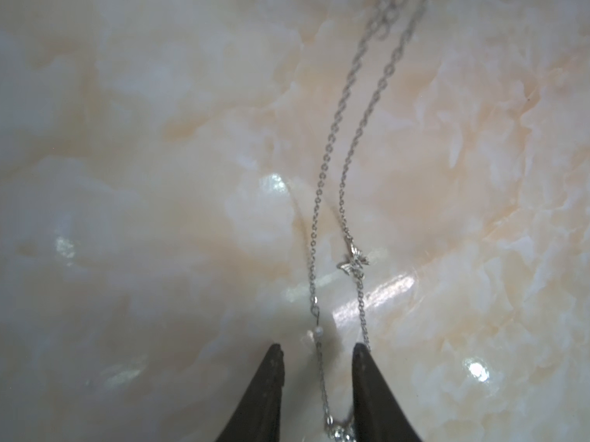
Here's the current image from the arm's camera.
measured depth of the surface at (192,418) (inches): 3.7
the small charm at (354,261) depth from viewpoint (inches): 4.3
lens-to-surface at (117,177) distance (inches): 3.6
